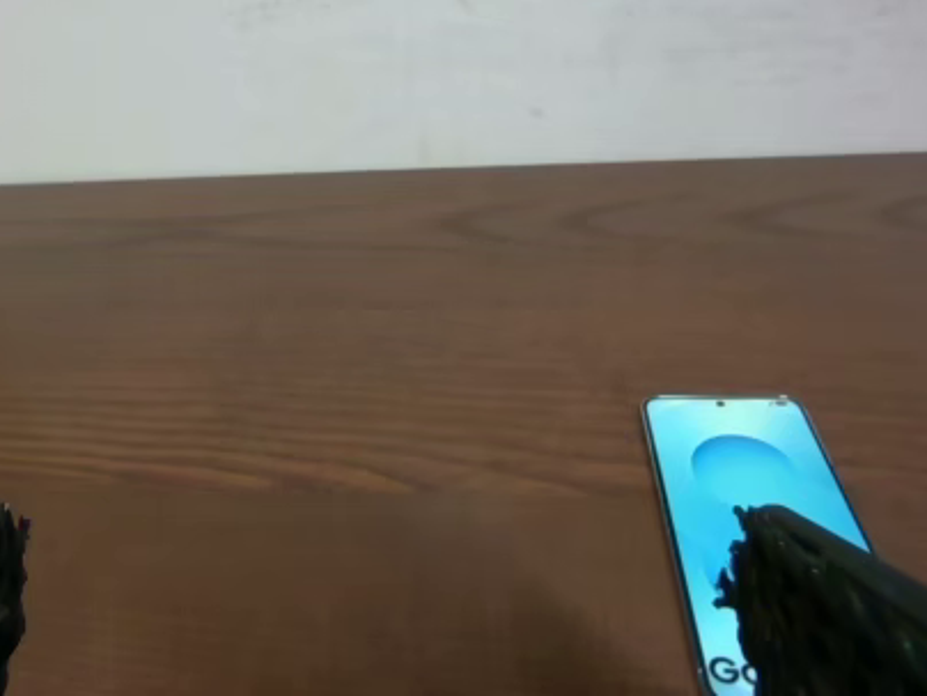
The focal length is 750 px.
**What is the Euclidean distance from the gripper fingertips to the phone, in cm? Return JSON.**
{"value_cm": 27.6}

